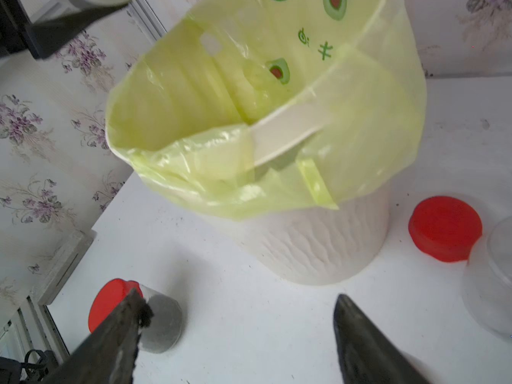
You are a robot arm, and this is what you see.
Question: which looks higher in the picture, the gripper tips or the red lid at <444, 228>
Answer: the red lid at <444, 228>

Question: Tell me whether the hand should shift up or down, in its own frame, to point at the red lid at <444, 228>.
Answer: down

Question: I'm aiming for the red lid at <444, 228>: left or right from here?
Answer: right

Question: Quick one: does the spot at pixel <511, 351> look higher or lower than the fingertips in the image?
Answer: lower

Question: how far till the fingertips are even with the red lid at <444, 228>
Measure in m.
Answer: 0.175m

